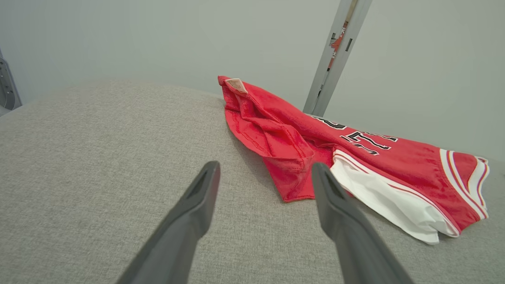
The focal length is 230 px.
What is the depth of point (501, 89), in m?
0.71
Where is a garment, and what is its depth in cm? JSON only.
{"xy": [415, 181], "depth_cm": 29.1}
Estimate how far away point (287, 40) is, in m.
0.65
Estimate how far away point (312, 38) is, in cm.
64.1
